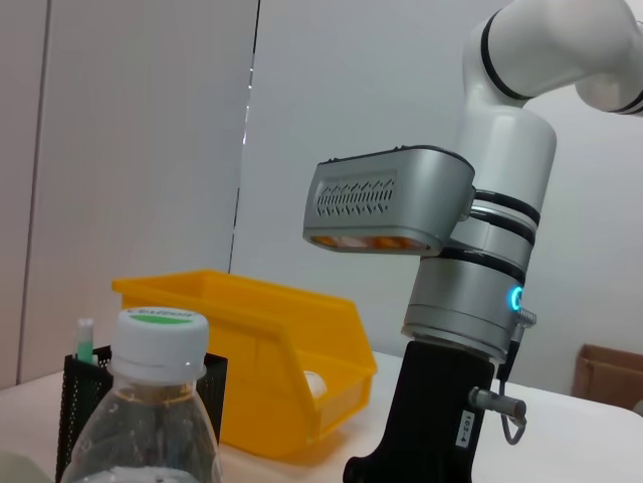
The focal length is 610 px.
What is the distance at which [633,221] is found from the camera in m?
2.493

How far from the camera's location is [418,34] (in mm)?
859

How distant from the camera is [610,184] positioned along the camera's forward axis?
2.500 metres

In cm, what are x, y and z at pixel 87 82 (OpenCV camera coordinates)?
(-23.0, -16.5, 62.6)

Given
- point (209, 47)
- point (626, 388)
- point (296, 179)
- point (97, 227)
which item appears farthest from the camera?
point (626, 388)

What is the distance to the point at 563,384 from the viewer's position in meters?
2.620

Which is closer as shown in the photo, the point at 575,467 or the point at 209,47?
the point at 575,467

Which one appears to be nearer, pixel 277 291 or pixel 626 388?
pixel 277 291

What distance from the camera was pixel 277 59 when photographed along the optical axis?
3.028 feet

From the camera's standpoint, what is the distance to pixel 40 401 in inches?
22.48

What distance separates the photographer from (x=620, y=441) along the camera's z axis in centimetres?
65.5

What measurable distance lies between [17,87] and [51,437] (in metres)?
0.304

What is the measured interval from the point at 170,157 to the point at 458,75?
406mm

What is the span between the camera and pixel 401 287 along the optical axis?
2.936ft

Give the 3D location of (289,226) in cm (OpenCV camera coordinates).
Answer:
(-3.8, -2.7, 93.9)

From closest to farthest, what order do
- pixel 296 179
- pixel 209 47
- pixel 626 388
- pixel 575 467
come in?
pixel 575 467
pixel 209 47
pixel 296 179
pixel 626 388

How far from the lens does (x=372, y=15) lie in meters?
0.876

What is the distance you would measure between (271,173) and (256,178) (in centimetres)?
2.6

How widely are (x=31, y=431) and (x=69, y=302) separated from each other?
171 millimetres

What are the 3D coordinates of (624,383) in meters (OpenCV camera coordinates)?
(1.205, 0.543, 2.406)

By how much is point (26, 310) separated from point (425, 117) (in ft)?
1.855

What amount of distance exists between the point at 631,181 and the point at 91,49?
2381 mm
